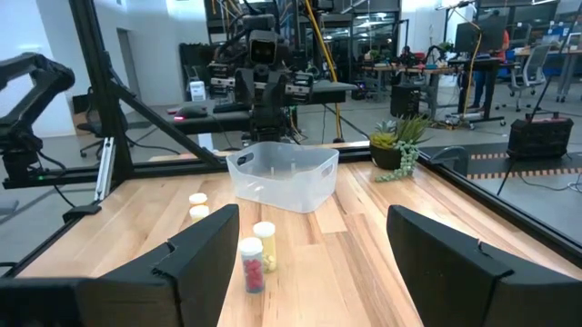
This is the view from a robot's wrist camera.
**Question:** Which is the more distant of point 539,212 and point 25,40?
**Answer:** Point 25,40

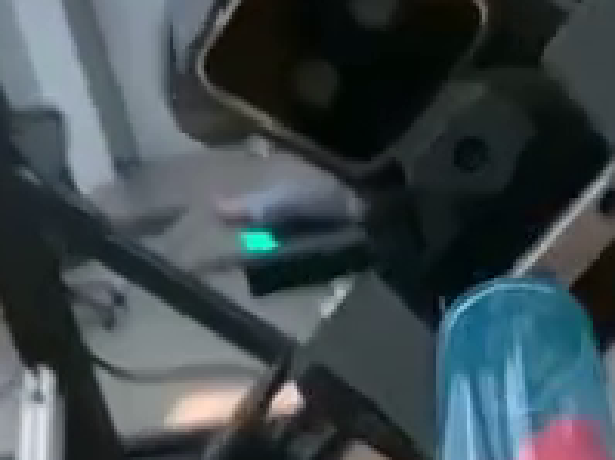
**Question:** Which is the more distant of point 261,208 and point 50,69?
**Answer:** Point 50,69

